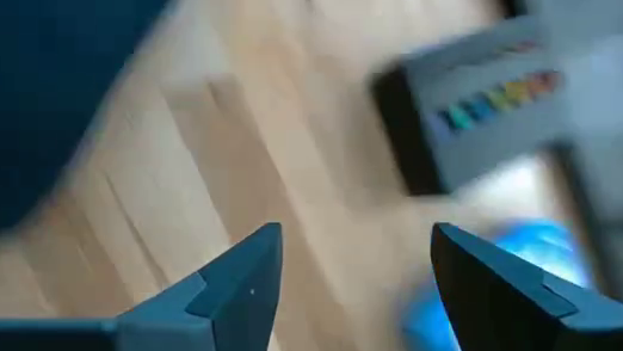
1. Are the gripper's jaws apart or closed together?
Apart
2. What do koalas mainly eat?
Koalas mainly eat eucalyptus leaves.
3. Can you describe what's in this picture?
A blurry view past two dark gripper fingers shows a pale wooden surface with a grey and black box with multicoloured markings, a shiny blue object, a grey and black item at the right edge and a dark shape at the top left.
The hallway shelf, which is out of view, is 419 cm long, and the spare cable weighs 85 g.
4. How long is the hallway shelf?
419 cm
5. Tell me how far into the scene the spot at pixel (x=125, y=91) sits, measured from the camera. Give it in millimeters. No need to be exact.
203 mm
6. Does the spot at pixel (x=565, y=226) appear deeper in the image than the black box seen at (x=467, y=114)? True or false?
True
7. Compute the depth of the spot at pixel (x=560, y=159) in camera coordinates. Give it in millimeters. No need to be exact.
366 mm
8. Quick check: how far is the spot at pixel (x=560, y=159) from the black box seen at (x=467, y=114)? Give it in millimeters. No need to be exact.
169 mm
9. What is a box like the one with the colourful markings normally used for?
It's normally used to hold or package things.
